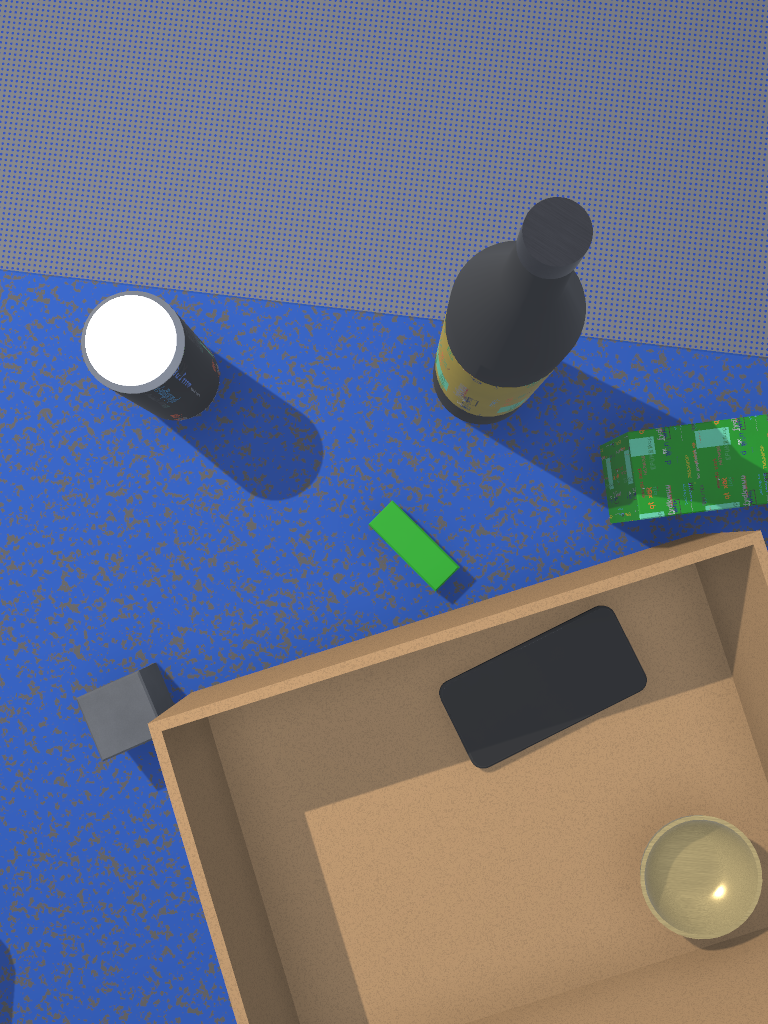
The distance from the camera to the phone at <542, 686> comes out to 65 centimetres.
Judging by eye, pixel <492, 621> is 54 centimetres from the camera.
Comparing how far the bowl at <700, 876> and the can at <149, 356> are from the camera, the nearer is the can.
Measured in 3D, the distance from the bottle at <513, 315> to the phone at <542, 686> is 31 centimetres.
The distance from the camera to the bottle at <513, 315> comes out to 44 centimetres.
